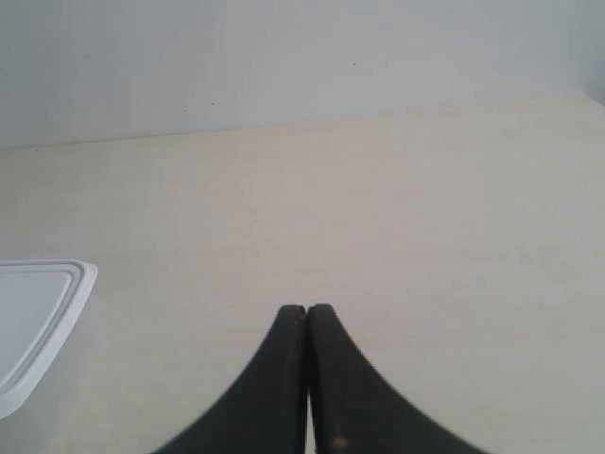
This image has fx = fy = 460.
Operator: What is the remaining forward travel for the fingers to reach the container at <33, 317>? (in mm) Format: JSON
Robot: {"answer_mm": 173}
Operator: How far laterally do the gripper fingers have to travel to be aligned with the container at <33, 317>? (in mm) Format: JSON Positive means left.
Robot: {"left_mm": 180}
